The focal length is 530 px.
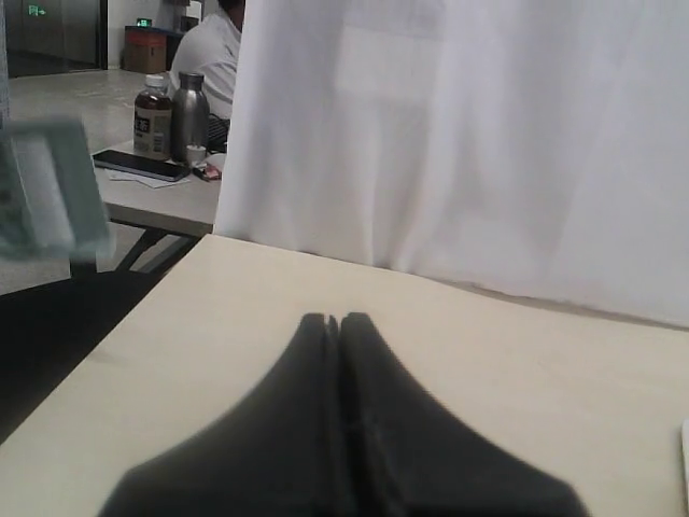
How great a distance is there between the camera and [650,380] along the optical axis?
0.555 metres

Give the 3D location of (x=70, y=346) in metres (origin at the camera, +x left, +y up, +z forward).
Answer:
(0.262, -0.108, 0.515)

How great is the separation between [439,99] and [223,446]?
1.870 ft

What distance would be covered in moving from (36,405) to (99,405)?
5.0cm

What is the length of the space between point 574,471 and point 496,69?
0.401 metres

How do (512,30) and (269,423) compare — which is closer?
(269,423)

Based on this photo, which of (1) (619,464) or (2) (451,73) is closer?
(1) (619,464)

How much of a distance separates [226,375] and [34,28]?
12.860ft

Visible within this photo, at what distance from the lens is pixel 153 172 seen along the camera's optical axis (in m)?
0.810

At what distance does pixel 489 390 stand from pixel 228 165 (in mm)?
380

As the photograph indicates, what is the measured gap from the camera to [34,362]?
0.476 m

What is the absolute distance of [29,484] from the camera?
0.324 meters

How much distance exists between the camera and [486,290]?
27.09 inches

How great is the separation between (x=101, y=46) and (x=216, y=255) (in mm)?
3620

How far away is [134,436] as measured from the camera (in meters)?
0.373

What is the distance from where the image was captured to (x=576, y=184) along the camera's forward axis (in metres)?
0.622

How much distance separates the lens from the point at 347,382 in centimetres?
9.5

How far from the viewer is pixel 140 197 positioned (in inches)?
28.82

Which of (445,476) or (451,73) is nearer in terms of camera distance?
(445,476)

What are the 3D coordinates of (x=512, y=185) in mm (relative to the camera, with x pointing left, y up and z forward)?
(-201, 57, 626)

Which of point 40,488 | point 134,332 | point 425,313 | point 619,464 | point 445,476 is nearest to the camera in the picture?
point 445,476

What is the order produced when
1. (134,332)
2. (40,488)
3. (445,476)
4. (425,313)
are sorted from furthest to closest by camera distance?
(425,313) → (134,332) → (40,488) → (445,476)

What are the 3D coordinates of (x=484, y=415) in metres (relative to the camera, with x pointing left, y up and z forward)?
(-0.123, -0.156, 0.460)
